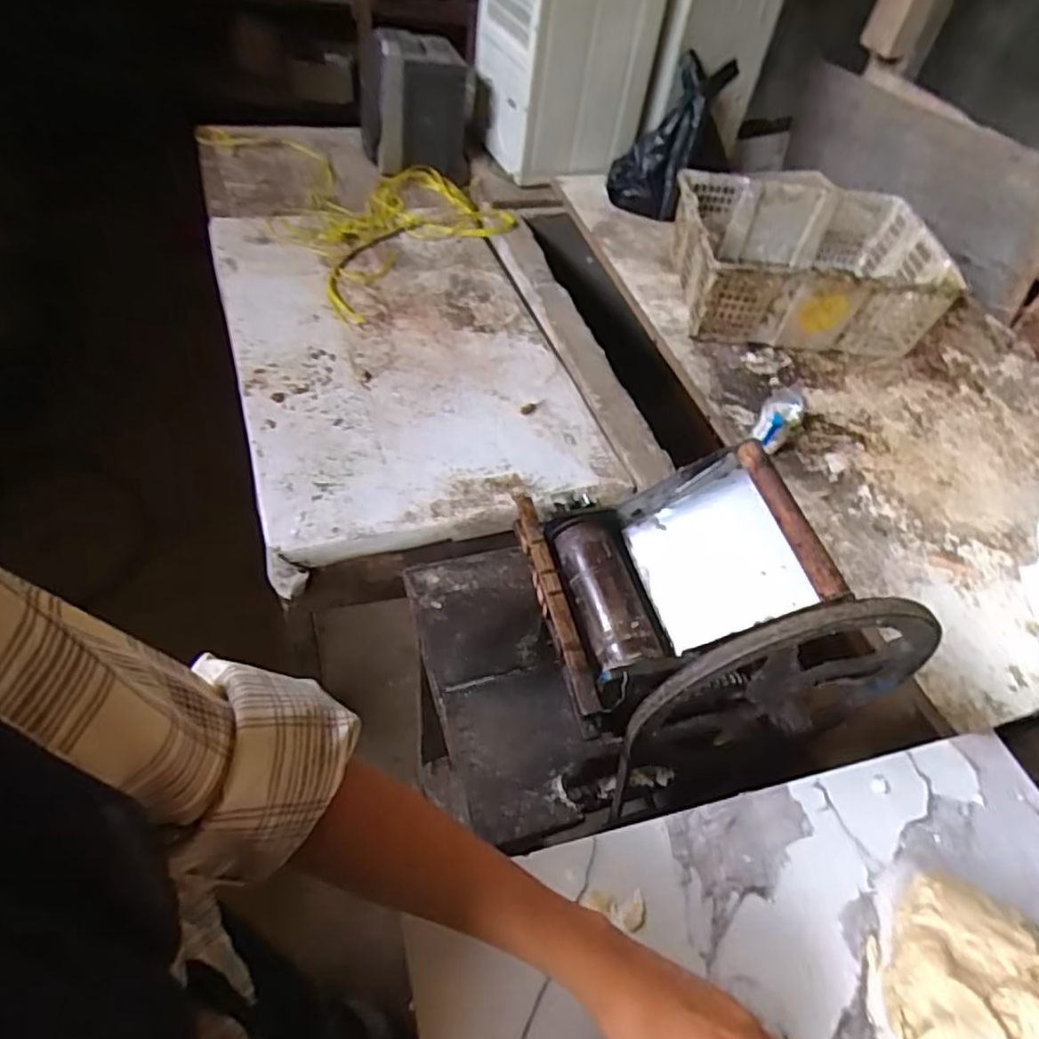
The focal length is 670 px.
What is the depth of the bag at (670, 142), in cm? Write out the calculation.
Opposite edges: (736, 60), (635, 214)
True span ≈ 40.2 cm
Span in pixels = √((736 − 635)² + (214 − 60)²) = 184 px
Depth = focal length × true span ÷ span in pixels = 670 × 40.2 ÷ 184 = 146.4 cm
